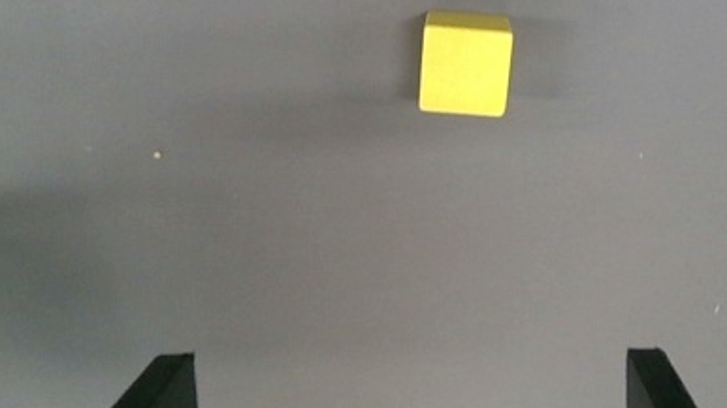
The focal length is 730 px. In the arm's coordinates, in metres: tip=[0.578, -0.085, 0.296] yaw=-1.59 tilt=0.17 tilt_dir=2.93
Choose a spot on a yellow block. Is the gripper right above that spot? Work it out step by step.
Yellow block: pixel (468, 64)
Spot straight below the gripper: (451, 75)
Gap right in the picture ≈ 0.010 m
Gap up in the picture ≈ 0.006 m
Picture right, in the arm's axes = (cos(yaw), sin(yaw)) = (cos(-1.59), sin(-1.59)) = (-0.019, -1.000)
Picture up, in the arm's axes = (-sin(yaw), cos(yaw)) = (1.000, -0.019)
Move = gap right × picture right + gap up × picture up = 0.010 × (-0.019, -1.000) + 0.006 × (1.000, -0.019) = (0.006, -0.010) m
Target = tip + move = (0.578, -0.085) + (0.006, -0.010) = (0.584, -0.095) m
Length of the move = √(0.006² + (-0.010)²) = 0.012 m
Lined up (within 0.02 m)? 0.012 < 0.02, so yes
